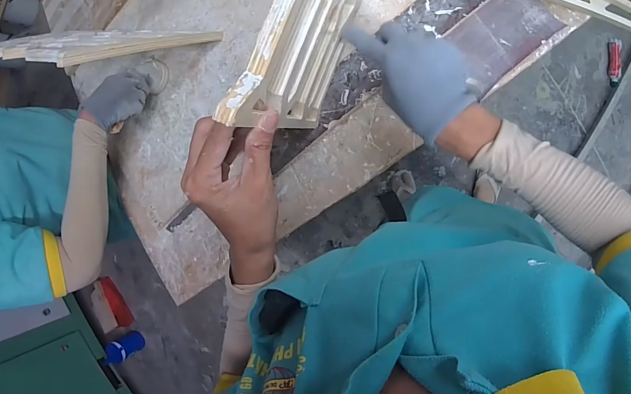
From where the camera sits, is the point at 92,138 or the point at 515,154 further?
the point at 92,138

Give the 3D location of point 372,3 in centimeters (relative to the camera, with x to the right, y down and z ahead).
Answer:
(8.7, -29.5, 50.1)

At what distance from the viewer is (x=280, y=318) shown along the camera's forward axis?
0.898 ft

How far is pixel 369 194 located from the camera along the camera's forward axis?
139.2 centimetres

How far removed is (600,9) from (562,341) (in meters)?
0.50

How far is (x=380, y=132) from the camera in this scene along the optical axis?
0.52 m

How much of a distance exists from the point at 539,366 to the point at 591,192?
0.19 m

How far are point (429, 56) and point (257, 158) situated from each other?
0.17 m

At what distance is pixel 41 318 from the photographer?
57.27 inches

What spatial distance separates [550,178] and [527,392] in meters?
0.22

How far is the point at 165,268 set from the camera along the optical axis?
0.68m

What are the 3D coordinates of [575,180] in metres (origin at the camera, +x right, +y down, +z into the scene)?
(0.238, -0.010, 0.277)

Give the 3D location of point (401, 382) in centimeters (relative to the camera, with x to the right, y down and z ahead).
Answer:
(4.9, 11.0, 19.2)

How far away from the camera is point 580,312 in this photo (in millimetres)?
177

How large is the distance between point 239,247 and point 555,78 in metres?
1.36

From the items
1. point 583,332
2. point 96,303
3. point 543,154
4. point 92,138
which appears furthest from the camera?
point 96,303

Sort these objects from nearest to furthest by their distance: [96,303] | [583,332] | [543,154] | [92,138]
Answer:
1. [583,332]
2. [543,154]
3. [92,138]
4. [96,303]

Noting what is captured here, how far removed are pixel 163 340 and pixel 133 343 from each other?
7.60 inches

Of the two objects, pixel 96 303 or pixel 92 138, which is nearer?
pixel 92 138

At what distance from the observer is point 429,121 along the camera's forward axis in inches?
12.40

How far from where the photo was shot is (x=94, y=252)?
503 mm

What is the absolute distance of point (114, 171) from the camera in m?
0.69
